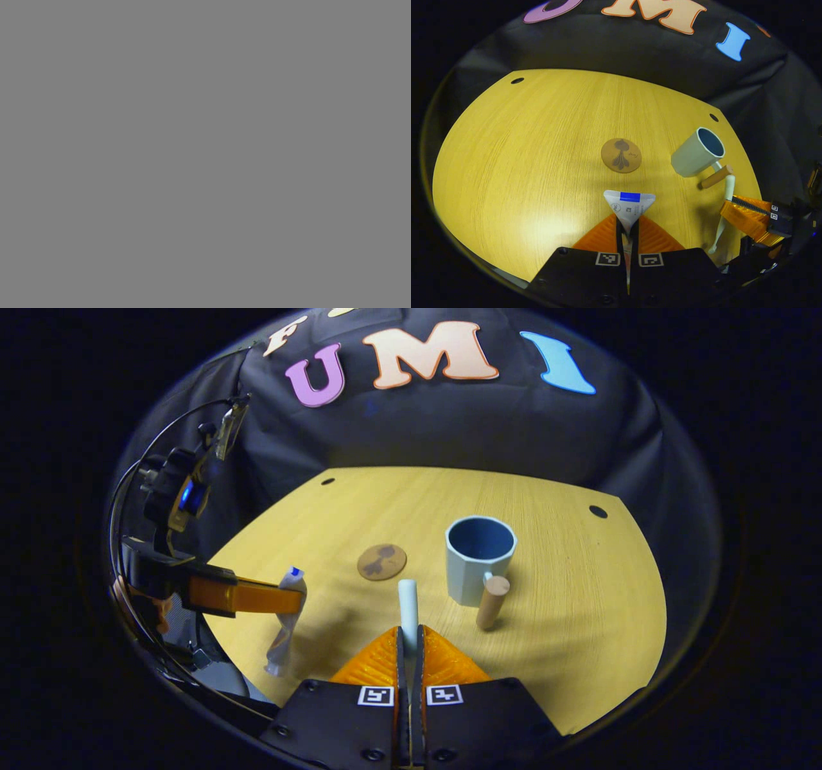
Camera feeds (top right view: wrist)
Query: If you stretched a string from the white toothpaste tube at (629, 205) straight to the wooden desktop at (524, 164), how long would it be in cm? Answer in JSON.
Result: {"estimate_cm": 21.9}
Query: If you stretched a string from the cup at (696, 153) straight to the round brown coaster at (621, 155), how long would it be in cm? Answer in JSON.
Result: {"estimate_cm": 14.8}
Query: If you stretched a string from pixel (713, 92) straight to pixel (610, 179), how long would it be in cm? Answer in JSON.
Result: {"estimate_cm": 70.9}
Query: If you stretched a string from pixel (561, 150) straight to pixel (528, 94), how long would it be in cm? Answer in JSON.
Result: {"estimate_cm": 27.4}
Query: If you stretched a string from pixel (714, 107) straight to pixel (684, 70), how long would it be in cm? Answer in JSON.
Result: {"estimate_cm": 32.3}
Query: What's farther from the viewpoint: the white toothpaste tube at (629, 205) or pixel (528, 94)? Answer in JSON.
Result: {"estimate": "pixel (528, 94)"}
